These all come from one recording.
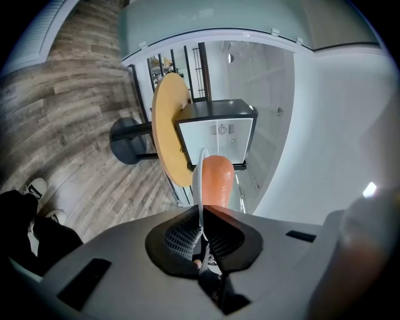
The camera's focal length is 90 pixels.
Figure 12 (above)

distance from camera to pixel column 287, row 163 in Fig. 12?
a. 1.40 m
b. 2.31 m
a. 1.40 m
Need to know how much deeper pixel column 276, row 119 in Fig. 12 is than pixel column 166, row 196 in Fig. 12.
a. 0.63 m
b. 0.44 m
b. 0.44 m
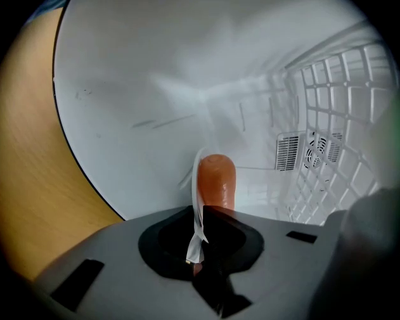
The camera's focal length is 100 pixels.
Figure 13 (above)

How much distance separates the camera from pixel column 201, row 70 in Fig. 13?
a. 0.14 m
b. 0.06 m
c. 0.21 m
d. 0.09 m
a. 0.14 m
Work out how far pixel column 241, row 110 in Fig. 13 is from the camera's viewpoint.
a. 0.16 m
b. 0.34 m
a. 0.16 m
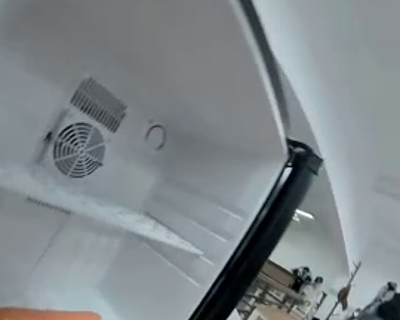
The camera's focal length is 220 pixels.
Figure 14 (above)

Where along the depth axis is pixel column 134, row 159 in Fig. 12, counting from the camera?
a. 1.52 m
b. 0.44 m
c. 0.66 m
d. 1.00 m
d. 1.00 m
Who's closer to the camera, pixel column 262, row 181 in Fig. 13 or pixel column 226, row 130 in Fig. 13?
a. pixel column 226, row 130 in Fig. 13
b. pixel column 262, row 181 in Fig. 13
a. pixel column 226, row 130 in Fig. 13
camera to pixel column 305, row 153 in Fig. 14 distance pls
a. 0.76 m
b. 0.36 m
b. 0.36 m
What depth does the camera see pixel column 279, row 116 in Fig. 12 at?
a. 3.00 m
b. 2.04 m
b. 2.04 m
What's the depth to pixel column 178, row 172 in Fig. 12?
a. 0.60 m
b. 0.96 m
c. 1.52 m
a. 0.60 m
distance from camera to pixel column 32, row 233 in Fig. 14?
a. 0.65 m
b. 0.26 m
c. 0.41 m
b. 0.26 m
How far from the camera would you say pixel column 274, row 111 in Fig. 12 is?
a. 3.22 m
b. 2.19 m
b. 2.19 m
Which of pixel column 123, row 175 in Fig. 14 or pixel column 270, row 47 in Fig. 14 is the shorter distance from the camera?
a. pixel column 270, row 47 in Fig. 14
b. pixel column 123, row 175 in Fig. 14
a. pixel column 270, row 47 in Fig. 14
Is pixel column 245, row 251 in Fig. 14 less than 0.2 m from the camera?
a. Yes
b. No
b. No
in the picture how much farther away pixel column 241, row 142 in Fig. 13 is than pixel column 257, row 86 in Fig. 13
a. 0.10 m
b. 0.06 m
b. 0.06 m
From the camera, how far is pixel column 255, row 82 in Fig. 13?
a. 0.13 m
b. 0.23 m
a. 0.13 m
